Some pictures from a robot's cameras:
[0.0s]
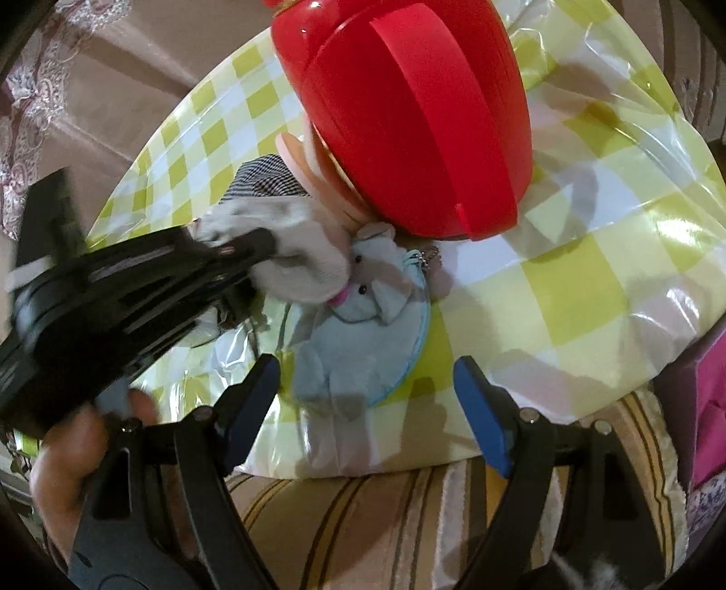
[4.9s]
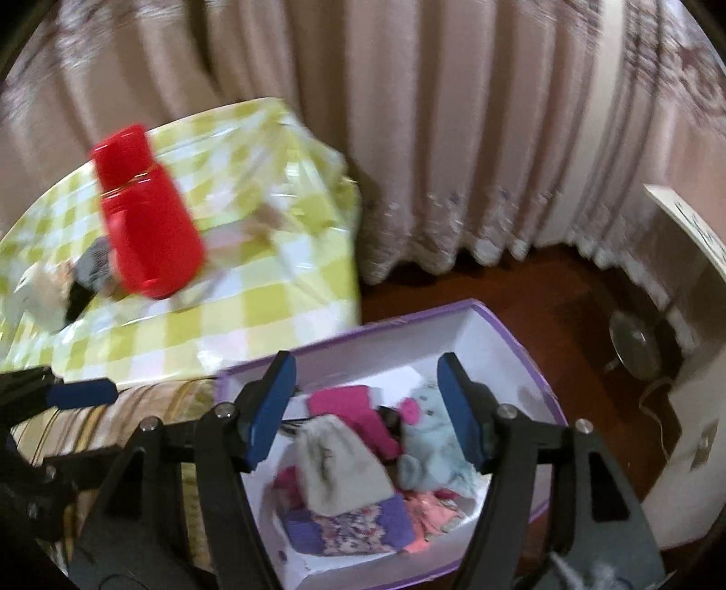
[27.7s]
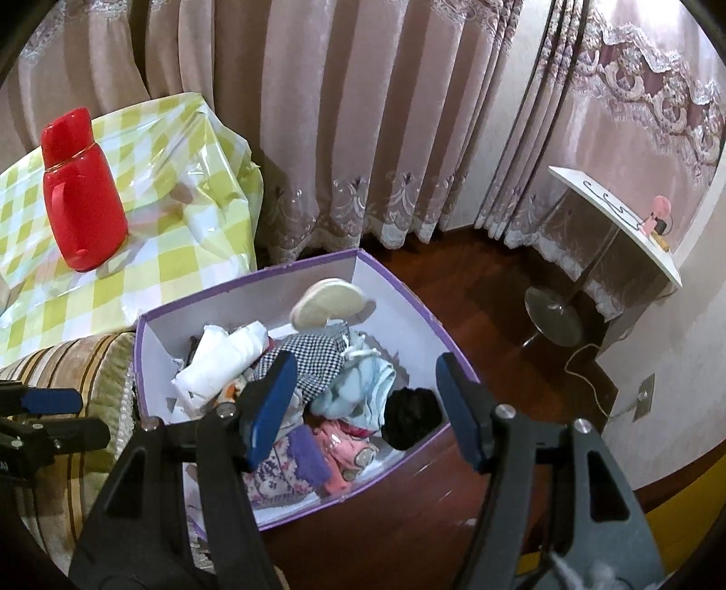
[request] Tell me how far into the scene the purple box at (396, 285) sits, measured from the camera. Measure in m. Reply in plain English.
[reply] Roughly 0.346 m.
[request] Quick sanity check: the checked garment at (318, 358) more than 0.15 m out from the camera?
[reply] Yes
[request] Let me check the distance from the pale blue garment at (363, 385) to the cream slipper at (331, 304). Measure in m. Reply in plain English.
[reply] Just about 0.118 m.
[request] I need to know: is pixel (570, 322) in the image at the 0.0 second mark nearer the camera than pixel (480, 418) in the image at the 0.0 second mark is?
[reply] No
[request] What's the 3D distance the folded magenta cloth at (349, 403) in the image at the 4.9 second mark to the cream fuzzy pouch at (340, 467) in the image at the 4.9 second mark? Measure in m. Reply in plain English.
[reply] It comes to 0.097 m.
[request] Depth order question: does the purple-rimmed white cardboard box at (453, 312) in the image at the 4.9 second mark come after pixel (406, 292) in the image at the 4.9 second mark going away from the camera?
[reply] No
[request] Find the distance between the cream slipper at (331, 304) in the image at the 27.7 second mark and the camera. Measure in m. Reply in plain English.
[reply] Around 0.356 m.
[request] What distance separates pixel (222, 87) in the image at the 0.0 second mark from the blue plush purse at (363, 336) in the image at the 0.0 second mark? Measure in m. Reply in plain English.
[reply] Best guess: 0.528 m.
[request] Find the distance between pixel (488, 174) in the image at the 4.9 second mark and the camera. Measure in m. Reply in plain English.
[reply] 0.842 m.
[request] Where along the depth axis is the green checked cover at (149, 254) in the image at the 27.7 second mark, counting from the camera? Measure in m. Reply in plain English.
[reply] Maybe 0.304 m.
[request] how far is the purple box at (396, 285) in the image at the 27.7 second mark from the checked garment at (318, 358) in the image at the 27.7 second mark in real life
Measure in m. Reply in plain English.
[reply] ~0.135 m
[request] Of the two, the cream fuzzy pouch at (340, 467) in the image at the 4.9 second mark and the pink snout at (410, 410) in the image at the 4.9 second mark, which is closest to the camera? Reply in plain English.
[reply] The cream fuzzy pouch, by the look of it.
